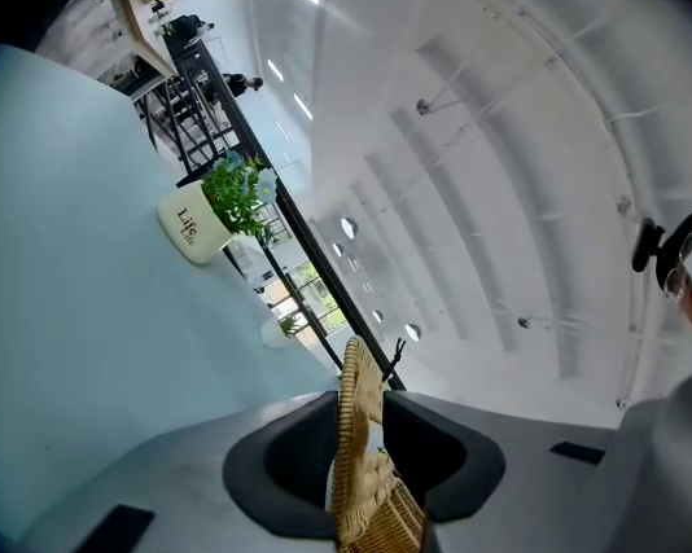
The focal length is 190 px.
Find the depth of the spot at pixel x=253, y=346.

About 31.7 cm from the camera.

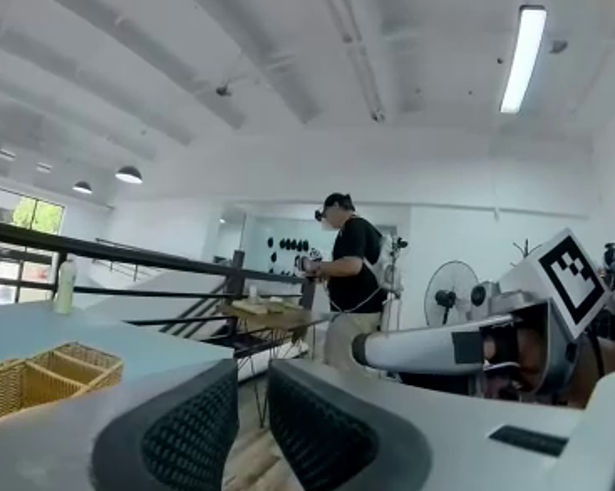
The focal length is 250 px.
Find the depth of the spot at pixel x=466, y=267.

About 255.5 cm from the camera.

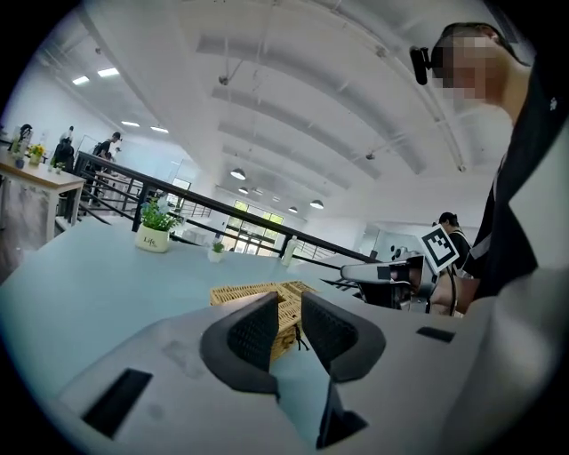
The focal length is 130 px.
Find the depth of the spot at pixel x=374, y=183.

About 403.3 cm from the camera.

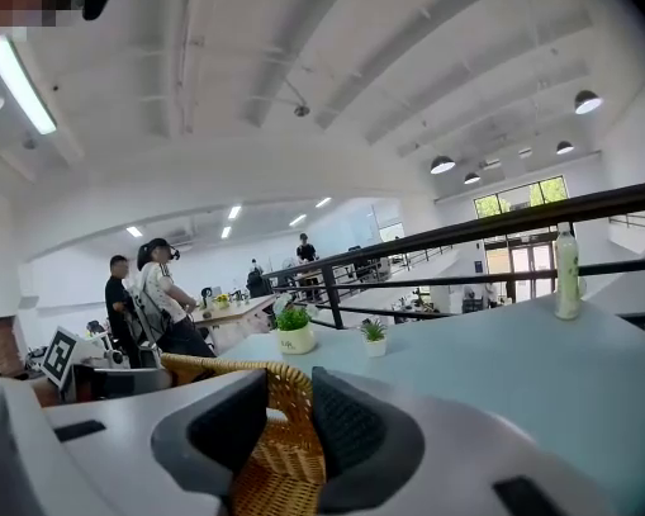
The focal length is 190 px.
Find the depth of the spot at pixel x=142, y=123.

About 162.4 cm from the camera.

